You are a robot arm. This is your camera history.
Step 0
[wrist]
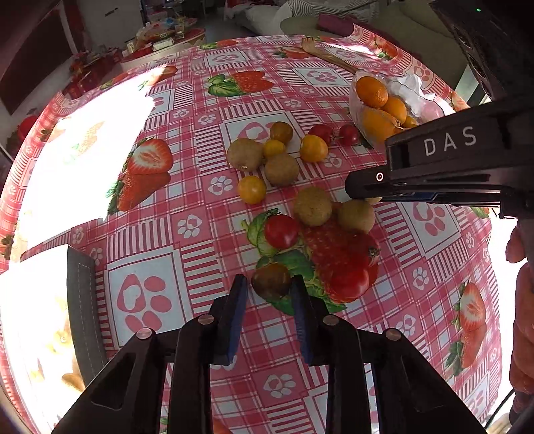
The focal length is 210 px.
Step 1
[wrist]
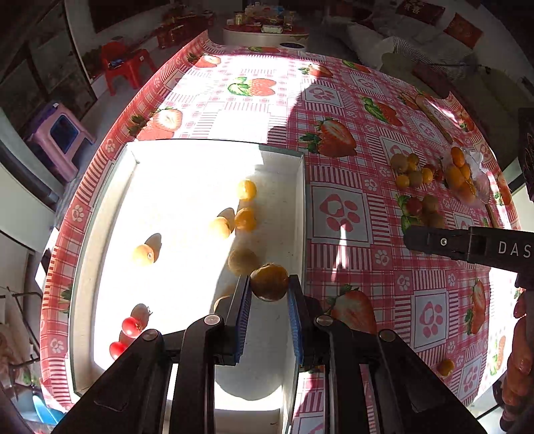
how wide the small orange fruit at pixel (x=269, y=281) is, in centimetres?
Approximately 2.2 cm

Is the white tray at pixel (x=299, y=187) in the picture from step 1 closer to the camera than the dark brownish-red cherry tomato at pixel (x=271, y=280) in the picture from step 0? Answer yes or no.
No

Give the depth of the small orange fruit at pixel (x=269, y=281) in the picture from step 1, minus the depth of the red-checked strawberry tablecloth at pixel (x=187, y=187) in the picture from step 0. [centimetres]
-4.0 cm

